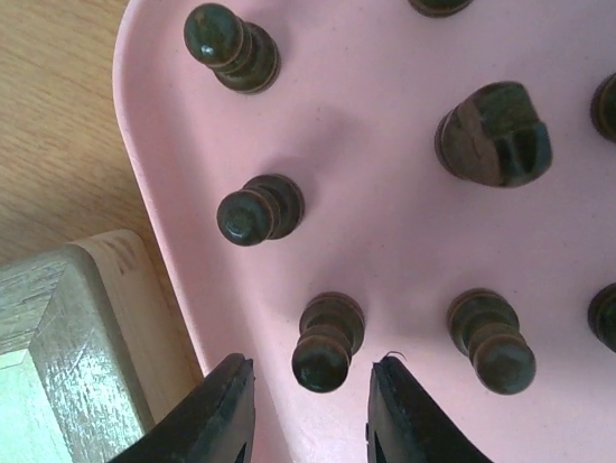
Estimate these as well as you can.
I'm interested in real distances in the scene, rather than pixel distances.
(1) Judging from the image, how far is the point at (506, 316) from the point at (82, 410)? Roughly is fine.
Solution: 10 centimeters
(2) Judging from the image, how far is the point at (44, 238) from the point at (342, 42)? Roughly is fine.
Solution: 10 centimeters
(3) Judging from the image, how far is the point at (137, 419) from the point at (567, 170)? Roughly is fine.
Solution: 11 centimeters
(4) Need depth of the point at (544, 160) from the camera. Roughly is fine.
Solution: 6 centimeters
